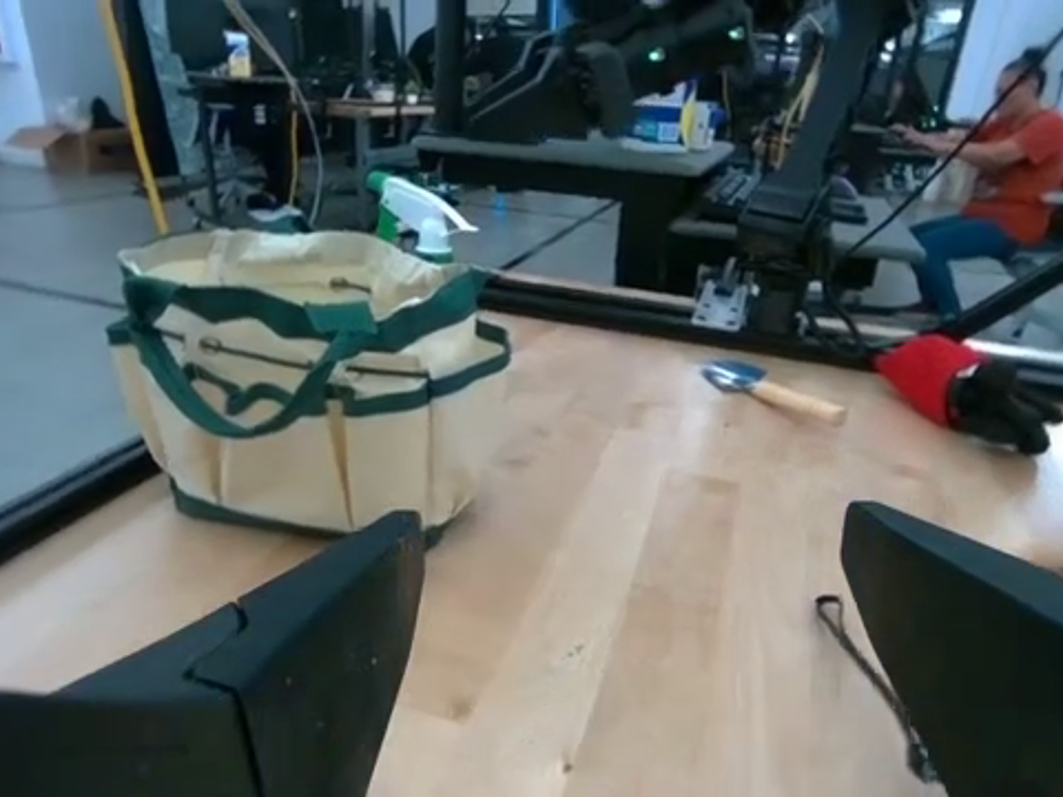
Prompt: which is nearer, the round wooden handle at (769, 390) or the bag at (375, 446)
Response: the bag

Prompt: The bag at (375, 446) less wide than 40cm? Write 1 for yes and 0 for no.
Response: 1

